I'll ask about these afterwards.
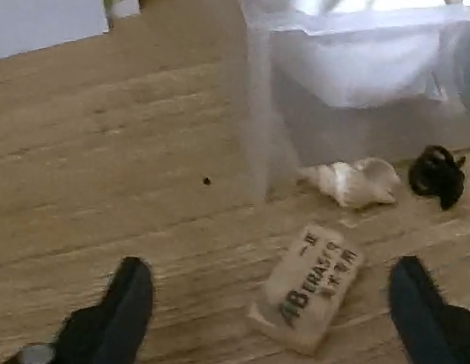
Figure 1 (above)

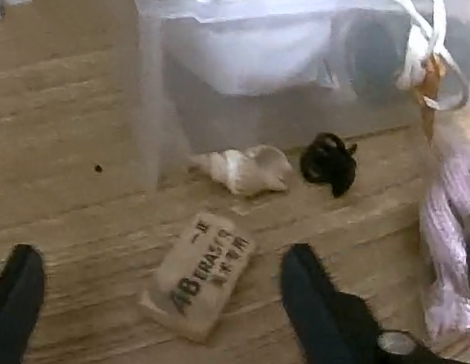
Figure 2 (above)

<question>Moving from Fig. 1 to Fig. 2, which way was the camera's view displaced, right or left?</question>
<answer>right</answer>
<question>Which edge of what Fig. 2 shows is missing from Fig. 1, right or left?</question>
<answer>right</answer>
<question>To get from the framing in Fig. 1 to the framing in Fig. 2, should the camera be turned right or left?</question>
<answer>right</answer>
